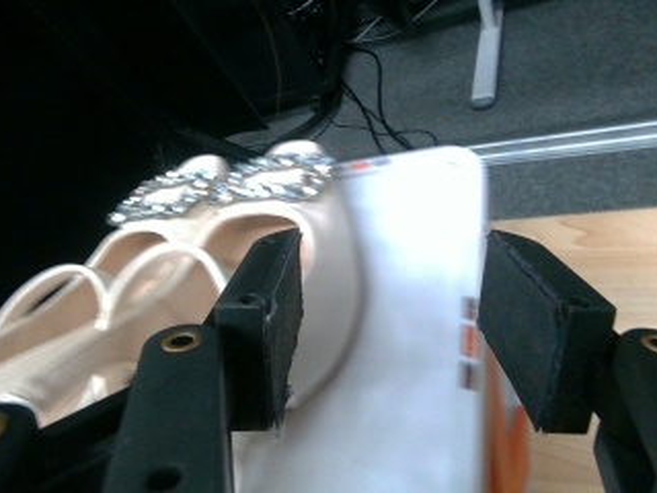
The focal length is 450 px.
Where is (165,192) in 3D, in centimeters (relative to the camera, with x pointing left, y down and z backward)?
(8.8, -2.9, -24.4)

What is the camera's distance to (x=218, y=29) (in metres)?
1.486

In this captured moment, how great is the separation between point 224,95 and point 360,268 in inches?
59.52

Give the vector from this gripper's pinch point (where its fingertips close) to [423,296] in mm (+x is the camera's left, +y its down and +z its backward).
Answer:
(-26, 14, -72)

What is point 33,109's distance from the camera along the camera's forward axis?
101.4 centimetres

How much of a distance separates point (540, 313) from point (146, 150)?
1387 mm

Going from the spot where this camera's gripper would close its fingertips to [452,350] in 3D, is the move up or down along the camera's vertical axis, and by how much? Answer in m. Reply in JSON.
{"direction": "down", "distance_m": 0.032}

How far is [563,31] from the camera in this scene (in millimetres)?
1350

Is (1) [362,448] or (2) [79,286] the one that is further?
(2) [79,286]

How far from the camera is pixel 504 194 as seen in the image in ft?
3.689

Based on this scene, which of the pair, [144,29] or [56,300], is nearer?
[56,300]

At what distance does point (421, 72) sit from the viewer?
1552 millimetres

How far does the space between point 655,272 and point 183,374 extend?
0.347 meters

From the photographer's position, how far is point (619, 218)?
0.335 meters

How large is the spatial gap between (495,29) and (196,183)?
151.7 cm

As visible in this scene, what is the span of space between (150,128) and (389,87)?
0.814 metres

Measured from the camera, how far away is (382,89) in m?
1.600

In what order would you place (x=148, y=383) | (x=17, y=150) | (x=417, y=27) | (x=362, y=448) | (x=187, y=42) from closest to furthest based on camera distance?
(x=148, y=383) → (x=362, y=448) → (x=17, y=150) → (x=187, y=42) → (x=417, y=27)

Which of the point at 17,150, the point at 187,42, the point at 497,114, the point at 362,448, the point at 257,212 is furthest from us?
the point at 187,42

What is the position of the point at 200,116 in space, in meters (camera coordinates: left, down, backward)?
(0.463, -0.473, -1.636)

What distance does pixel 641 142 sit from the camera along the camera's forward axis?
1.024 m

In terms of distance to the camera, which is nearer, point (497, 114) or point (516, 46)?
point (497, 114)

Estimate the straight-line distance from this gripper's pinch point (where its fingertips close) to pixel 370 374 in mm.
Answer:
79

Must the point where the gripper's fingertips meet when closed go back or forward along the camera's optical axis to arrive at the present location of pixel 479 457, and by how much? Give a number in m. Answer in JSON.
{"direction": "forward", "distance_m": 0.034}

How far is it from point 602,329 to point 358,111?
5.251ft

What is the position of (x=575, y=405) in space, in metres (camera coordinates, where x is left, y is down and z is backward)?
(-0.043, 0.028, -0.075)

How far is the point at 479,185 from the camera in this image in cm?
20.0
